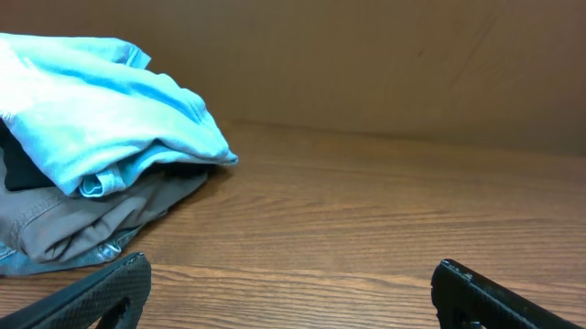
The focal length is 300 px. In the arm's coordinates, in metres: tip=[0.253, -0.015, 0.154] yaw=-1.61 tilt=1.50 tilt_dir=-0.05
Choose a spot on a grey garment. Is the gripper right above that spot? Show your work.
Grey garment: pixel (56, 225)
Where the gripper would land: below the picture
Offset right in the picture ≈ -0.171 m
Offset up in the picture ≈ 0.109 m
Picture right, in the arm's axes = (cos(yaw), sin(yaw)) = (cos(-1.61), sin(-1.61)) = (-0.039, -0.999)
Picture up, in the arm's axes = (-sin(yaw), cos(yaw)) = (0.999, -0.039)
Move = offset right * picture right + offset up * picture up = -0.171 * (-0.039, -0.999) + 0.109 * (0.999, -0.039) = (0.116, 0.167) m
Goal = tip + move = (0.253, -0.015) + (0.116, 0.167) = (0.369, 0.152) m
Length of the move = sqrt(0.116^2 + 0.167^2) = 0.203 m
Lined up (within 0.02 m)? 0.203 >= 0.02, so no
